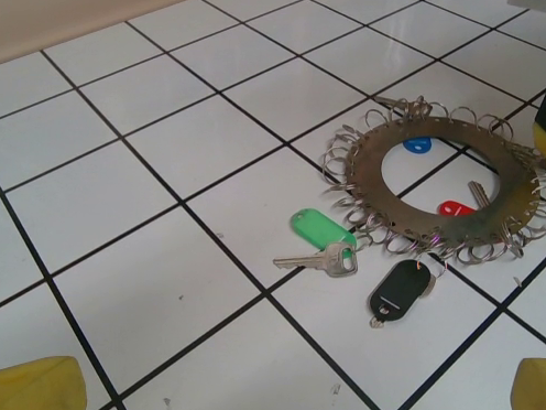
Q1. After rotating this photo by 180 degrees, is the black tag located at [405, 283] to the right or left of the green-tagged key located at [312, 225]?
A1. left

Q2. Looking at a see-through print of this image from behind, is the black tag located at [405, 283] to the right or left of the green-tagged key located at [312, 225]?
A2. left

